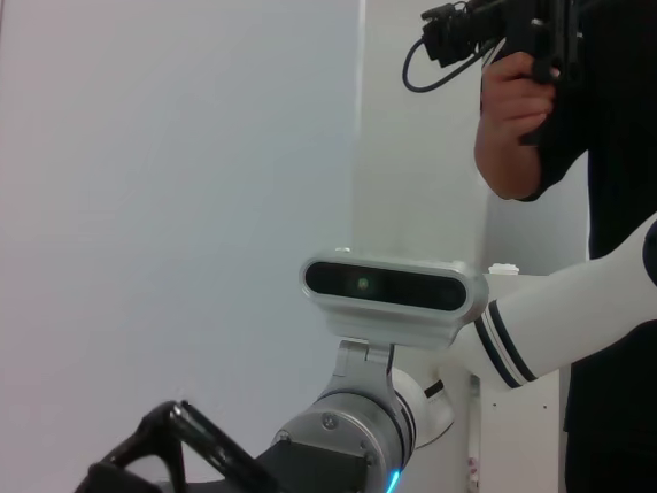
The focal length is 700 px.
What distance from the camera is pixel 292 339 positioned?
0.72 meters

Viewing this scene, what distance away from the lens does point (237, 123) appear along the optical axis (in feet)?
2.44

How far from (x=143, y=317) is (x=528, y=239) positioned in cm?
209.7

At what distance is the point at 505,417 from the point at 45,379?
1.31 metres

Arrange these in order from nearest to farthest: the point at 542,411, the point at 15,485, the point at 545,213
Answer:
the point at 15,485 < the point at 542,411 < the point at 545,213

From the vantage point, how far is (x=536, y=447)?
1.75 metres

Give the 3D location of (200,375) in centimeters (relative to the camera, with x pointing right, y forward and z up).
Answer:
(-13.1, 71.9, -13.2)

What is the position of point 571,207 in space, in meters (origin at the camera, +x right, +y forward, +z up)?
(0.896, 2.594, 0.144)

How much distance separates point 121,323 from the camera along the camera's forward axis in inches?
28.44

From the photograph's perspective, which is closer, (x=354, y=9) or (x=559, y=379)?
(x=354, y=9)

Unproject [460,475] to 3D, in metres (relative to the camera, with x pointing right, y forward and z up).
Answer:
(0.324, 1.740, -0.565)

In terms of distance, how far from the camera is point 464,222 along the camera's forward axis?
2.00 meters

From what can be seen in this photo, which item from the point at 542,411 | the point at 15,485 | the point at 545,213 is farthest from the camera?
the point at 545,213

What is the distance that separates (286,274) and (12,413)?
12.21 inches

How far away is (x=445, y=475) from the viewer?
5.673 ft

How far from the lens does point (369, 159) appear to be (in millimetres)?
1958

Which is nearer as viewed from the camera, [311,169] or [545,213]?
[311,169]

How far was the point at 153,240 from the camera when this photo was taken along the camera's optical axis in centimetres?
73.0

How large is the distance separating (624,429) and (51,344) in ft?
2.18

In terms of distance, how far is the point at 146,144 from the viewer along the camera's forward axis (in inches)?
29.14

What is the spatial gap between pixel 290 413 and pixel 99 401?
0.636ft

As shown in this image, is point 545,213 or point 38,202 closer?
point 38,202

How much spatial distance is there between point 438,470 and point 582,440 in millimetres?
860
